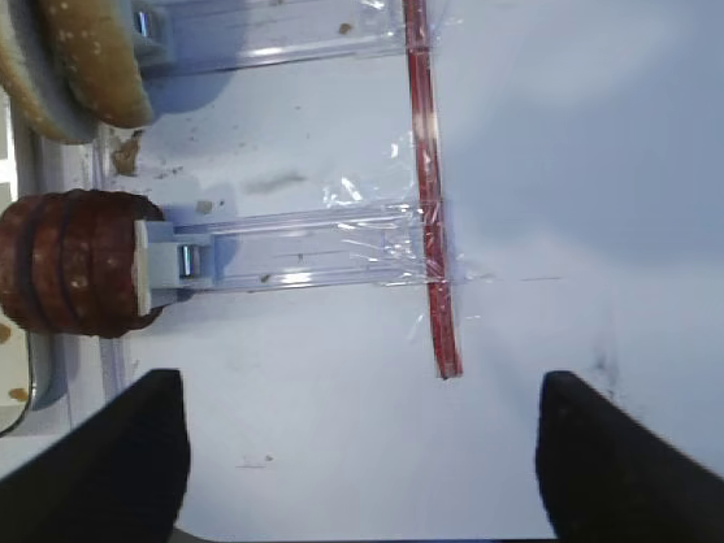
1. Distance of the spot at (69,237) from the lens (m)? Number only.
0.260
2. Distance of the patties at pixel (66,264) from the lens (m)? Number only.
0.260
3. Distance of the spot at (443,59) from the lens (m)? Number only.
0.290
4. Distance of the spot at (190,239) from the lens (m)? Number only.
0.303
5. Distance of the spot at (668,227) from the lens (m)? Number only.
0.280
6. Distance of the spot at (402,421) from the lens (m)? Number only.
0.304
